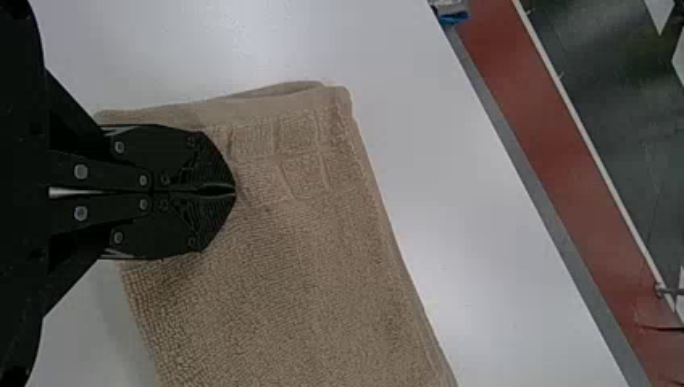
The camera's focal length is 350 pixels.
Q1. distance the point at [617, 192] and the point at [647, 128]
[a] 1.79 m
[b] 4.09 m
[c] 1.19 m
[d] 2.71 m
A1. c

Q2. I'm checking: the point at [591, 281] further than 1 m from the camera?
[a] No
[b] Yes
A2. b

Q3. Is the point at [620, 174] further away from the camera than the point at [662, 137]?
[a] Yes
[b] No
A3. b

Q4. Camera-to-point at [647, 128] range?
[a] 1.69 m
[b] 10.42 m
[c] 5.68 m
[d] 3.10 m
A4. d

Q5. Is the point at [583, 173] more than 0.9 m from where the picture was taken?
[a] No
[b] Yes
A5. b

Q6. Range to the point at [617, 192]?
[a] 3.63 m
[b] 2.44 m
A6. b

Q7. In the actual world, the point at [578, 44] is how far from the point at [591, 281]?
[a] 3.50 m
[b] 1.80 m
[c] 6.79 m
[d] 13.17 m
A7. b

Q8. How far does the camera sit from the point at [578, 44]?
[a] 4.88 m
[b] 2.64 m
[c] 9.04 m
[d] 16.72 m
A8. b

